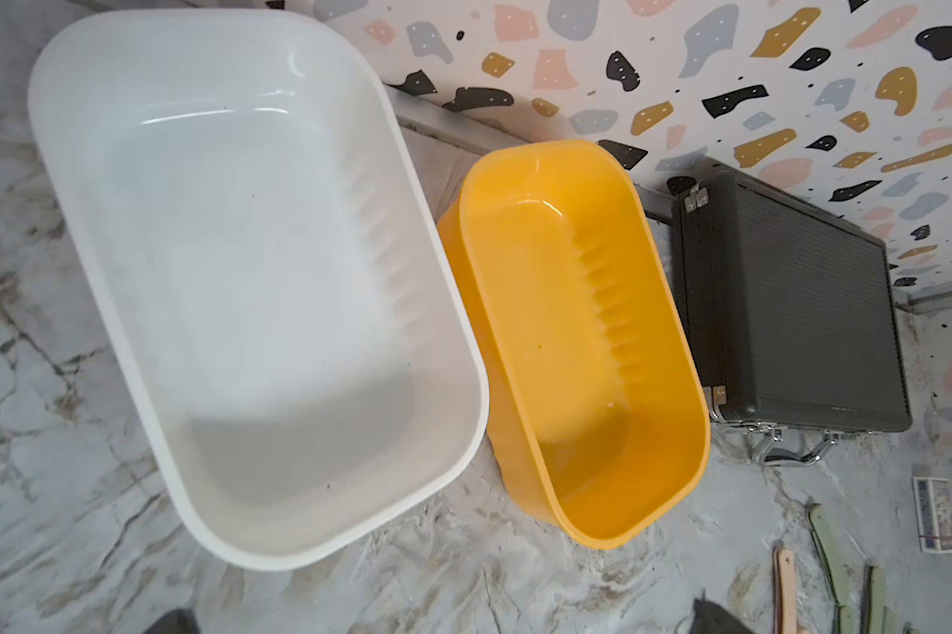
<question>If this photo were rotated 90 degrees counterclockwise, would the white tub at (224, 153) end up nearer the bottom or top?</question>
<answer>bottom</answer>
<question>A hand reaching in from which edge of the photo is less likely to knock the white tub at (224, 153), right or left?</question>
<answer>right</answer>
